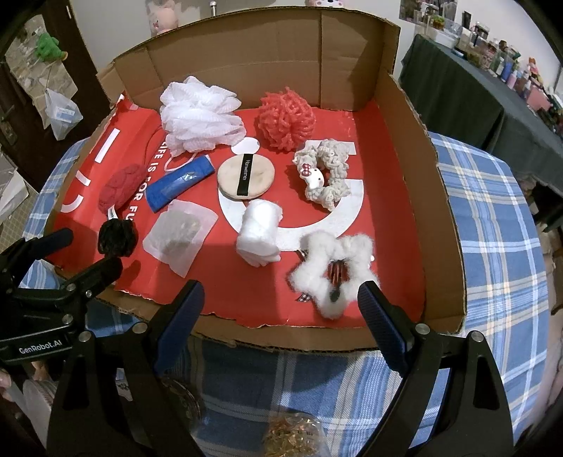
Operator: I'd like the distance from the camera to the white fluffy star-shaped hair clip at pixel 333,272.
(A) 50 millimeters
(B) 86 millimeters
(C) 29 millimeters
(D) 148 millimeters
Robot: D
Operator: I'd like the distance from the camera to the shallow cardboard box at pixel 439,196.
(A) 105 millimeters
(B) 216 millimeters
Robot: A
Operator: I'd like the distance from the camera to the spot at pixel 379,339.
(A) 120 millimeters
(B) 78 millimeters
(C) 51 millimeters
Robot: B
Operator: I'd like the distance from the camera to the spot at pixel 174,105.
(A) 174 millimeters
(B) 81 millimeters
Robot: A
